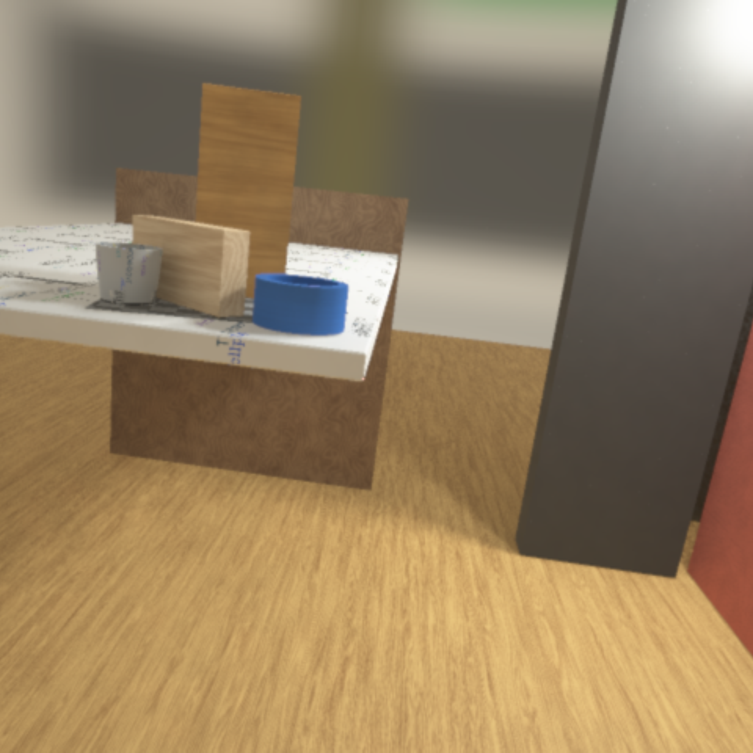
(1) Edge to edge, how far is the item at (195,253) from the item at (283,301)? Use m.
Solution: 0.016 meters
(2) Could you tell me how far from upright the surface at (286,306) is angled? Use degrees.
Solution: 0°
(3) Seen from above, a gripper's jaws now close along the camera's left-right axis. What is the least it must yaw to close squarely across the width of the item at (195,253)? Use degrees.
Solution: 51°
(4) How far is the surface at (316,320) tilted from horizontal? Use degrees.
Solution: 90°
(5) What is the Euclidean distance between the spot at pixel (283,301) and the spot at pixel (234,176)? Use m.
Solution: 0.248 meters
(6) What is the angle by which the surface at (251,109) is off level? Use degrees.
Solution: 90°
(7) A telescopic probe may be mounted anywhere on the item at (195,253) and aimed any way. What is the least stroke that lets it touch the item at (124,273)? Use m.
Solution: 0.008 meters
